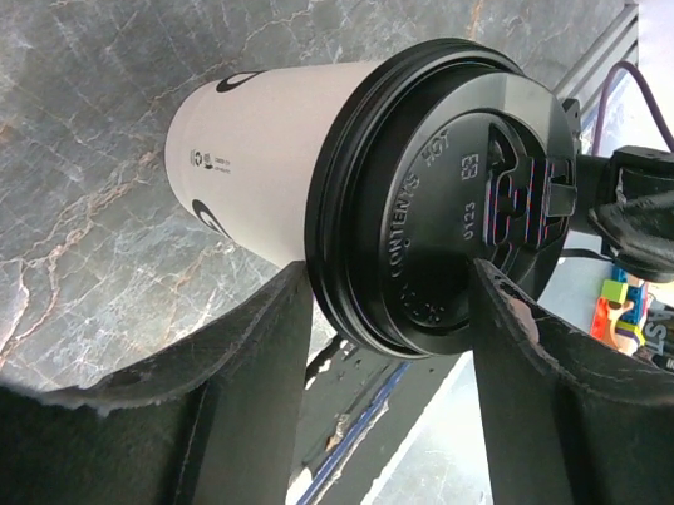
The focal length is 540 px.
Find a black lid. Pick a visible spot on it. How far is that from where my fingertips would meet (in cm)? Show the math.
Where the fingertips would meet: at (388, 273), depth: about 14.9 cm
Black lid: at (443, 188), depth: about 13.4 cm
Forward = object depth - fingertip depth = 13.4 - 14.9 = -1.5 cm
Right of the fingertips: about 1.4 cm
Down from the fingertips: about -2.3 cm
Total distance = sqrt(forward^2 + right^2 + down^2) = sqrt((-1.5)^2 + 1.4^2 + (-2.3)^2) = 3.1 cm
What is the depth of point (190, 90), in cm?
20.4
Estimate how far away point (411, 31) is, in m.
0.30
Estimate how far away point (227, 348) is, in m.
0.09
